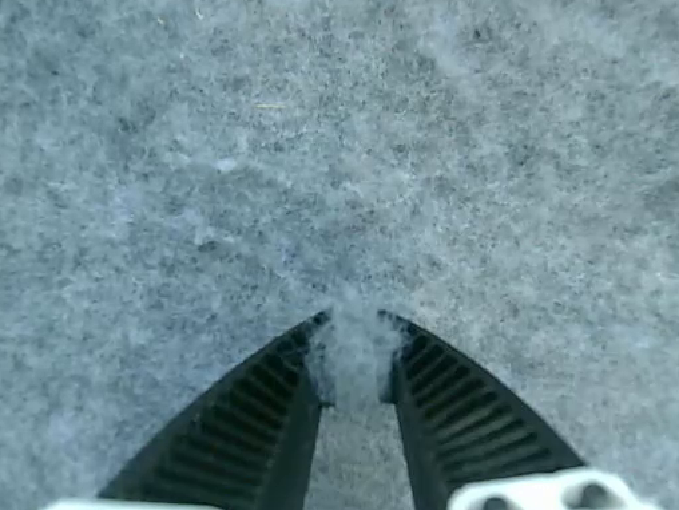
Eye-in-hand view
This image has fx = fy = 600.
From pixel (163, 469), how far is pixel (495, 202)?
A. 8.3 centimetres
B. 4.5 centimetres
A. 8.3 centimetres
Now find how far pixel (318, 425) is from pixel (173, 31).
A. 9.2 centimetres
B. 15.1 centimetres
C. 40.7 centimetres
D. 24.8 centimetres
A. 9.2 centimetres
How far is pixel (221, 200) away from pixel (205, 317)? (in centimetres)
2.6 centimetres
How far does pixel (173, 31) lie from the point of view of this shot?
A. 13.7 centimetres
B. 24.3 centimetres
A. 13.7 centimetres
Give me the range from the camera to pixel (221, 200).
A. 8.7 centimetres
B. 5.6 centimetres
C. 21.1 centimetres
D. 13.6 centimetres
D. 13.6 centimetres
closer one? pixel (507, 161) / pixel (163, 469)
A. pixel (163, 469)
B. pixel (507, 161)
A. pixel (163, 469)
